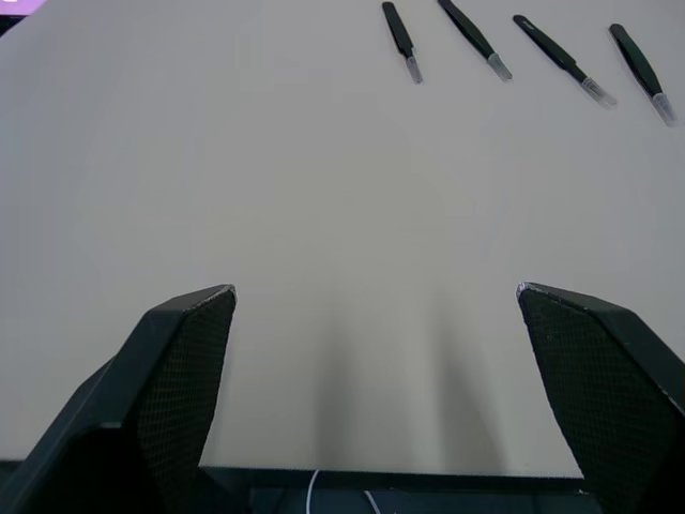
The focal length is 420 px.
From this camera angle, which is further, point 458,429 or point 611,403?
point 458,429

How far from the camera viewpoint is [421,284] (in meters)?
0.165

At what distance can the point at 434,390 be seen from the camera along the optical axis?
0.140m

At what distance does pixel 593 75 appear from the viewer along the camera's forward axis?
0.260 m

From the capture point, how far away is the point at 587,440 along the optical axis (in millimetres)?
74

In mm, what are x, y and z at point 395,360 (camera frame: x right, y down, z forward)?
(18, 36, 146)

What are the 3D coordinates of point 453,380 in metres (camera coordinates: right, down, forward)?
(0.037, 0.042, 0.141)

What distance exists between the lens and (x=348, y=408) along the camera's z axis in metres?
0.137

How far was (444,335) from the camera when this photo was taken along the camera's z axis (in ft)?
0.497

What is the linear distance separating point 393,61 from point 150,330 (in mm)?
256

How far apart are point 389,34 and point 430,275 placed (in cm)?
20.9

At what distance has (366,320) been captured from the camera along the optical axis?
6.13 inches

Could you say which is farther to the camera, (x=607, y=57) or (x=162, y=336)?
(x=607, y=57)

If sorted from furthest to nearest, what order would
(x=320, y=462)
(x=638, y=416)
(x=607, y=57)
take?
(x=607, y=57) > (x=320, y=462) > (x=638, y=416)

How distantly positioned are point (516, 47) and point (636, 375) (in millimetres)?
282

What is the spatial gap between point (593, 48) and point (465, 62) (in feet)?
0.299

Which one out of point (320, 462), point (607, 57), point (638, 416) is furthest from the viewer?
point (607, 57)

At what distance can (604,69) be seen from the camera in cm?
26.4

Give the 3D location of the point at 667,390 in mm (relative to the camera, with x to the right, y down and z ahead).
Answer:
(45, 19, 57)

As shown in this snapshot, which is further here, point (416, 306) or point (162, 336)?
point (416, 306)

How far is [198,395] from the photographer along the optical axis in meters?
0.076

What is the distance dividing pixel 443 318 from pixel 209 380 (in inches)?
3.79

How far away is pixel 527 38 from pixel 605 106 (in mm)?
86
